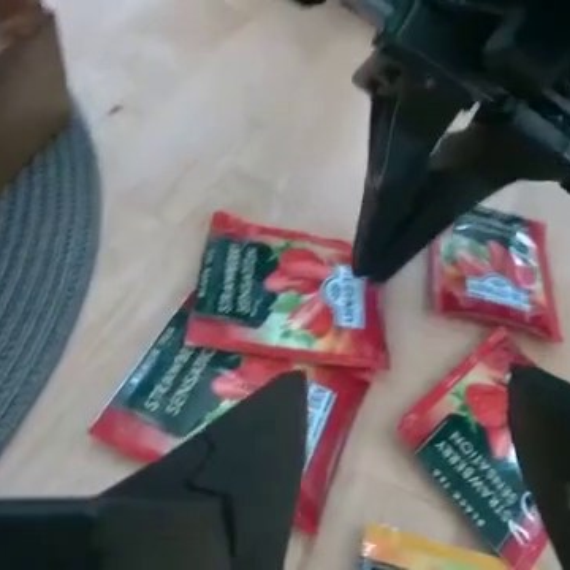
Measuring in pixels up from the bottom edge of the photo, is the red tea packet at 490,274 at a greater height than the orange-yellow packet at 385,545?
yes
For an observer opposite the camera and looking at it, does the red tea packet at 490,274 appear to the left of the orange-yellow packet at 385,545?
yes
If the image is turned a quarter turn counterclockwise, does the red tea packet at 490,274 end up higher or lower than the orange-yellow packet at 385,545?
higher
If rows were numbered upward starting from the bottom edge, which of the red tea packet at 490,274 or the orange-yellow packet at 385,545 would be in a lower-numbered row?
the orange-yellow packet
